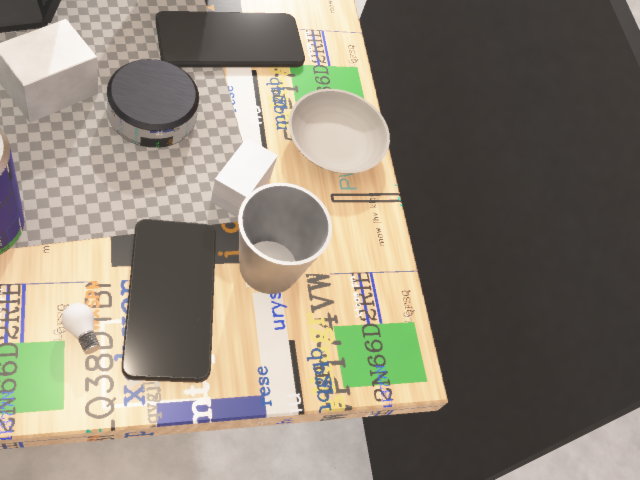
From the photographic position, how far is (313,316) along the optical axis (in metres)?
0.663

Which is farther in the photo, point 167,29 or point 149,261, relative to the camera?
point 167,29

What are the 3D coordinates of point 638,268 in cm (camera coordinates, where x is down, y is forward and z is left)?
(2.7, 71.7, -30.5)

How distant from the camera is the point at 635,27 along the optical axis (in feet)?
2.424

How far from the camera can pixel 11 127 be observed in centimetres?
68.5

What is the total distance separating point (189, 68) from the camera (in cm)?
76.7

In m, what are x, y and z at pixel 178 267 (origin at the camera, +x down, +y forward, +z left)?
(0.024, 0.646, 0.122)

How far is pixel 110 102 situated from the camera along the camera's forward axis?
26.96 inches

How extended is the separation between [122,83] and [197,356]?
0.268m

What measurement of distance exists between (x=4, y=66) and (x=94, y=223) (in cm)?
16.2

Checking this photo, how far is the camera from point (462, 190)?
1069 millimetres

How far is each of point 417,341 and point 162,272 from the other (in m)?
0.234

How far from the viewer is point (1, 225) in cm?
58.8

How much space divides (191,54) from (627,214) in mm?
464

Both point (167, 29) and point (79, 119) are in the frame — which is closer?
point (79, 119)

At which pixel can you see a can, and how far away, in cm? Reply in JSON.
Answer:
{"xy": [152, 103], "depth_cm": 69.1}

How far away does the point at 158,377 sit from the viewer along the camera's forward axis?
0.596 meters

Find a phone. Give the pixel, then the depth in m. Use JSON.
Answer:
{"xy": [170, 302], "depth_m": 0.629}

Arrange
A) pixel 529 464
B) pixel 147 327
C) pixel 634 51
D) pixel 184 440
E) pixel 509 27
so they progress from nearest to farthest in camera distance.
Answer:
pixel 147 327 → pixel 634 51 → pixel 509 27 → pixel 184 440 → pixel 529 464
